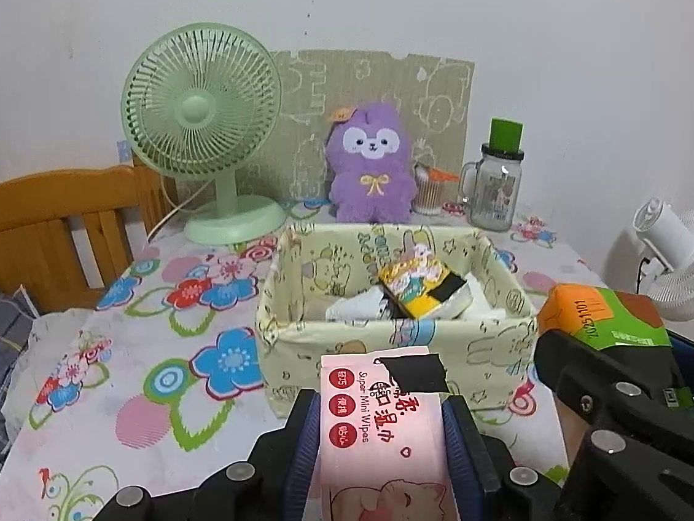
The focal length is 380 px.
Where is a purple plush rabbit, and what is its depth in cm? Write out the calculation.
Pixel: (369, 153)
Edges: (331, 167), (411, 161)
Apparent size = √((411 − 331)² + (167 − 161)²) = 80 px
Actual size ≈ 12.9 cm
Depth = focal length × actual size ÷ apparent size = 380 × 12.9 ÷ 80 = 61.3 cm
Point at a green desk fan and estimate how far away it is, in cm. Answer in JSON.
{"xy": [202, 95], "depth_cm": 36.7}
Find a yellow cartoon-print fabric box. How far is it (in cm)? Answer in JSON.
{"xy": [485, 358], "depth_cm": 26.1}
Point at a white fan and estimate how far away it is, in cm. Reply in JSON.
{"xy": [693, 270], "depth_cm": 60.3}
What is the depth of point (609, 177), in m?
0.722
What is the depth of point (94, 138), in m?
0.544
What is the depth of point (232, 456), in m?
0.254
